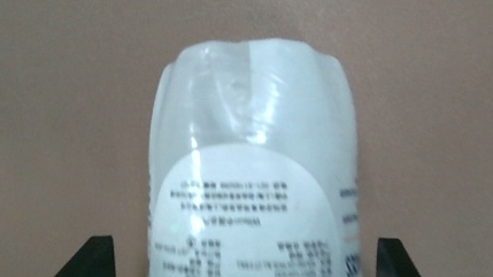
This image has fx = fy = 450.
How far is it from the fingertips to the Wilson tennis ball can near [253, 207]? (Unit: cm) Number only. 4.5
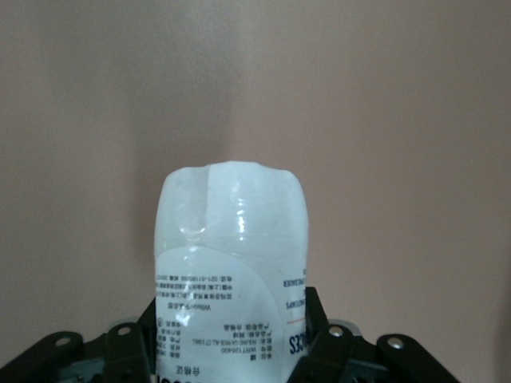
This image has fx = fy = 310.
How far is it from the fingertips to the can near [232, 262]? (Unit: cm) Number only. 6.1
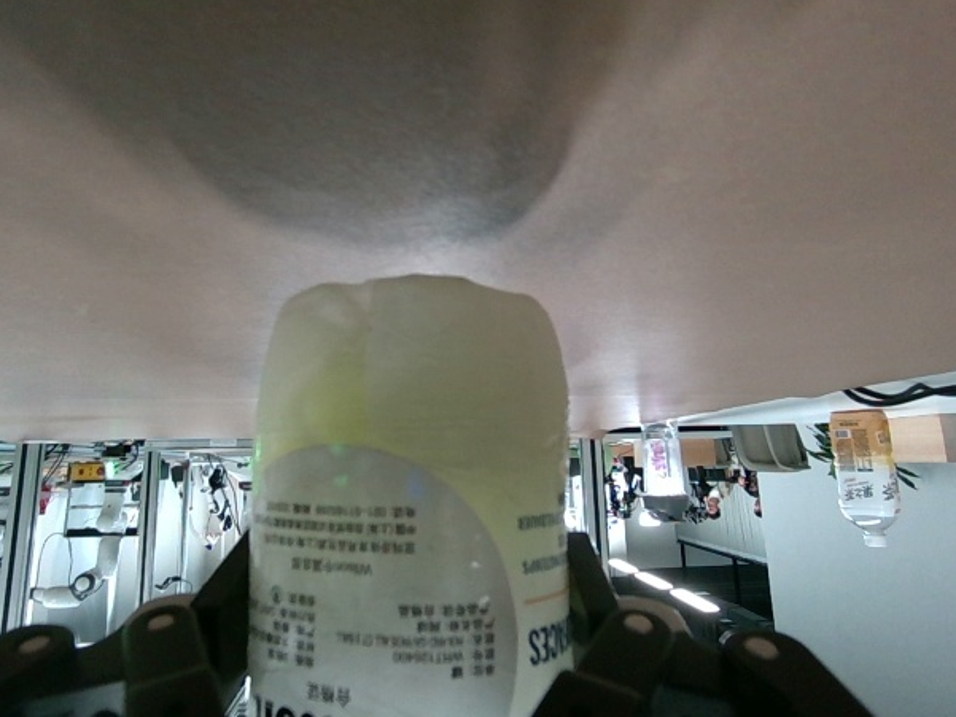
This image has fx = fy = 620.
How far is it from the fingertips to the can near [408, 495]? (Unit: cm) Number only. 6.2
